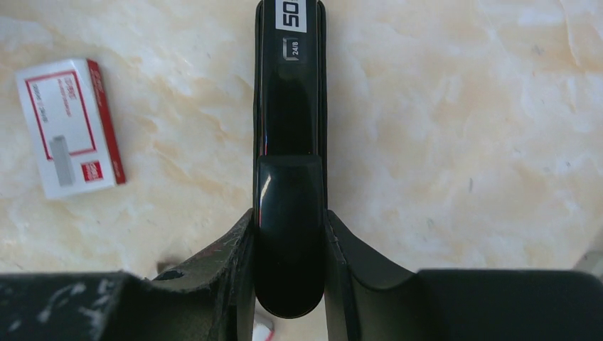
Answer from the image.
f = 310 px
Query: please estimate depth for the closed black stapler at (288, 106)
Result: 12.6 cm from the camera.
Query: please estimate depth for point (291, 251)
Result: 11.7 cm from the camera.
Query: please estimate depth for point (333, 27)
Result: 16.9 cm from the camera.
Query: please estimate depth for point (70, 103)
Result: 15.8 cm from the camera.
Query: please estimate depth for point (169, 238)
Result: 17.4 cm from the camera.
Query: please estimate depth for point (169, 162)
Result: 17.2 cm from the camera.
